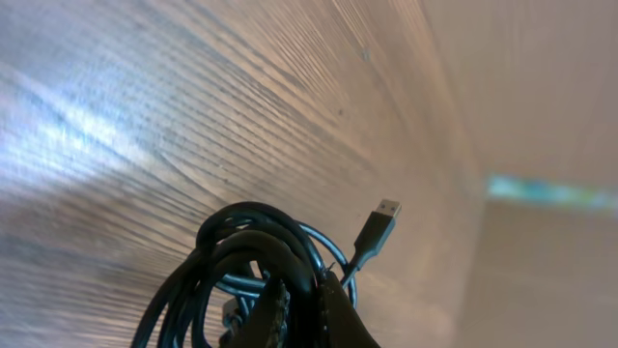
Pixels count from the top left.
[INFO] camera-nearest of pixel (180, 202) and pixel (128, 132): pixel (128, 132)
[INFO] camera-nearest of pixel (539, 60) and pixel (216, 315): pixel (216, 315)
[INFO] camera-nearest of pixel (210, 204) and pixel (500, 172): pixel (210, 204)
[INFO] sensor-to-pixel (396, 287) distance: 19.5 inches
[INFO] straight-line distance pixel (180, 202) to pixel (500, 172): 31.9 inches
